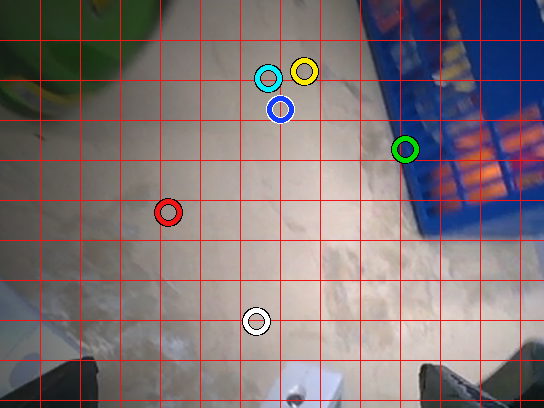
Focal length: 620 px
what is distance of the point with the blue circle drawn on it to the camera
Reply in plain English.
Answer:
The scene depth at the point with the blue circle drawn on it is 19.1 inches.
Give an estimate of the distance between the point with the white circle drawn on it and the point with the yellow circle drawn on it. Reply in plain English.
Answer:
The vector from the point with the white circle drawn on it to the point with the yellow circle drawn on it has a length of 9.0 inches.
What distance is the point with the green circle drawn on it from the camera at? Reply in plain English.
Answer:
From the viewpoint of this photo, the point with the green circle drawn on it is 22.5 inches away.
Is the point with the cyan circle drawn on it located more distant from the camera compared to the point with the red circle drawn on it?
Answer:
yes
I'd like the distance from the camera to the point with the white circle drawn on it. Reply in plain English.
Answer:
The point with the white circle drawn on it has a depth from the camera of 15.5 inches.
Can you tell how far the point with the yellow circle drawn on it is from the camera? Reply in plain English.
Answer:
The z-distance from the camera to the point with the yellow circle drawn on it is 20.6 inches.
